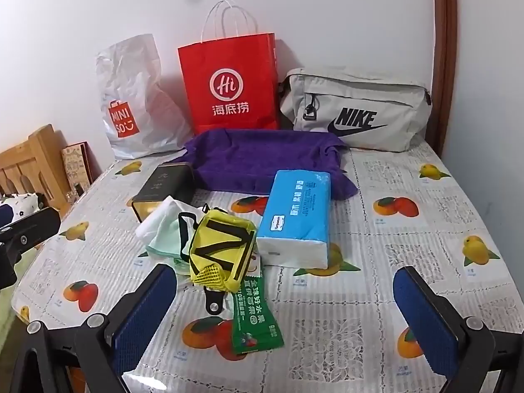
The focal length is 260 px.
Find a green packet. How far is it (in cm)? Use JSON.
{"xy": [257, 322], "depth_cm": 26.7}
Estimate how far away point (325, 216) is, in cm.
33.4
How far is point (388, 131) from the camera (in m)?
0.561
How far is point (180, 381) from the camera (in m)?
0.206
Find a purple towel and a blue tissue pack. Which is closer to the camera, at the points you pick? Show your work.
Purple towel: at (267, 160), depth ≈ 56.8 cm
Blue tissue pack: at (296, 214), depth ≈ 33.4 cm
Compare the depths: 33.4 < 56.8
Answer: blue tissue pack
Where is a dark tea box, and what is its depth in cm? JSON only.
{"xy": [163, 187], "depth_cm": 39.9}
